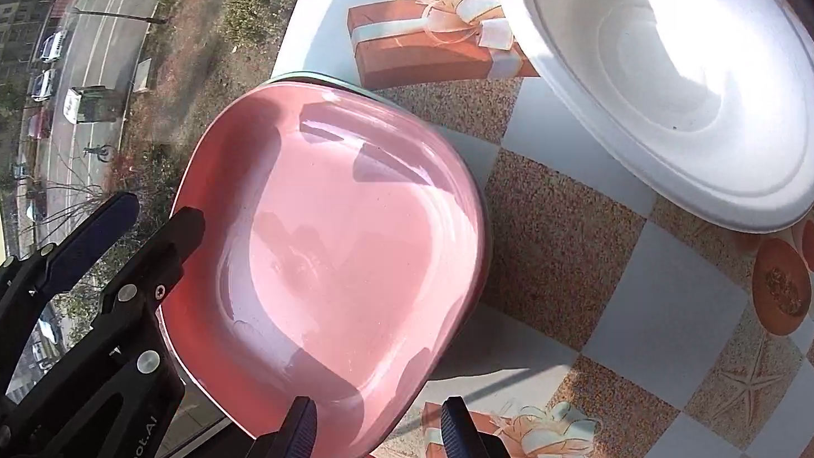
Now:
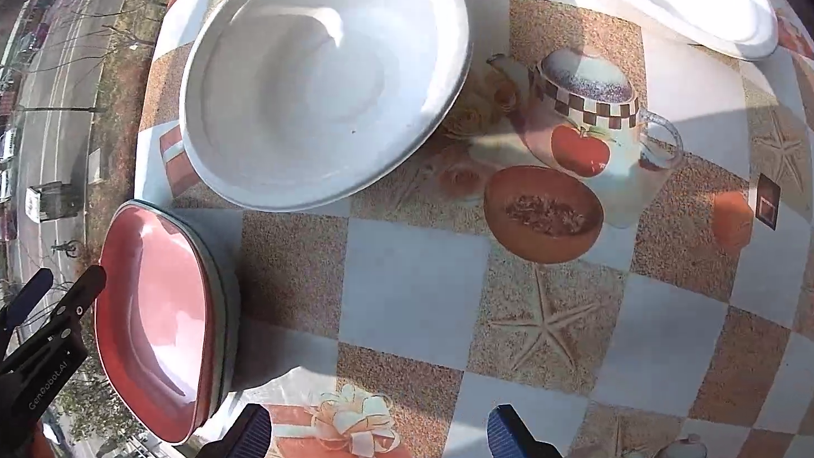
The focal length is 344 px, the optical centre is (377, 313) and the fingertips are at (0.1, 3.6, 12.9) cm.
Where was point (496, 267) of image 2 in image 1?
[744, 323]
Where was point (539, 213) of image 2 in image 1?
[781, 287]
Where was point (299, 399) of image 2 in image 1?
[491, 406]
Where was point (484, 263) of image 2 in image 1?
[738, 317]
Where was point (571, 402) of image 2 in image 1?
[732, 452]
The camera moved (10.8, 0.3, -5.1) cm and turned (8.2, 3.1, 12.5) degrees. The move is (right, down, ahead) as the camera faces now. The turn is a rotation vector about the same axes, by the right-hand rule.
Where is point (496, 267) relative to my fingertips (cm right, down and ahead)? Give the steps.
In image 1: (744, 323)
Lens distortion: too large to triangulate
Depth ≈ 14.7 cm
Right of the camera ≈ 5.4 cm
Down from the camera ≈ -2.1 cm
From the fingertips = (right, down, depth) - fingertips = (5.4, -2.1, 14.7) - (0.1, 3.6, 12.9) = (5.3, -5.7, 1.8) cm
Between the fingers? no
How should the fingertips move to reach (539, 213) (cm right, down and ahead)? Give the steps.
In image 1: (781, 287)
Lens distortion: too large to triangulate
Depth ≈ 13.4 cm
Right of the camera ≈ 7.1 cm
Down from the camera ≈ -4.4 cm
From the fingertips = (right, down, depth) - fingertips = (7.1, -4.4, 13.4) - (0.1, 3.6, 12.9) = (7.0, -8.0, 0.5) cm
Between the fingers? no
